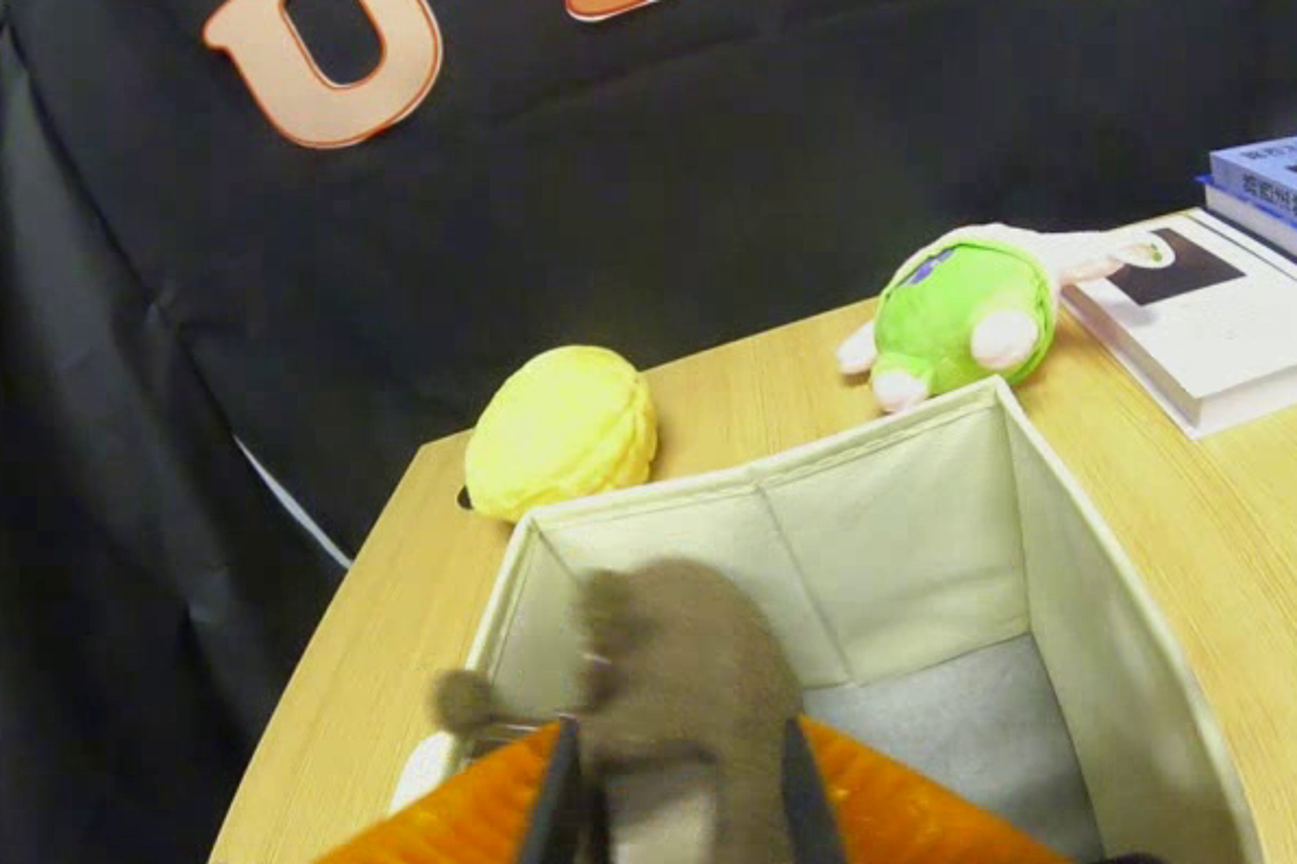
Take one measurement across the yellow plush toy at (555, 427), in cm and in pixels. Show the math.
Physical span ≈ 15.2 cm
Opposite edges: (465, 455), (652, 398)
Apparent span = √((652 - 465)² + (455 - 398)²) = 195 px
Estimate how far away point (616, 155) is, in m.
0.67
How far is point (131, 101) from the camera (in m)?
0.61
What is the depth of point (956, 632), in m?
0.30
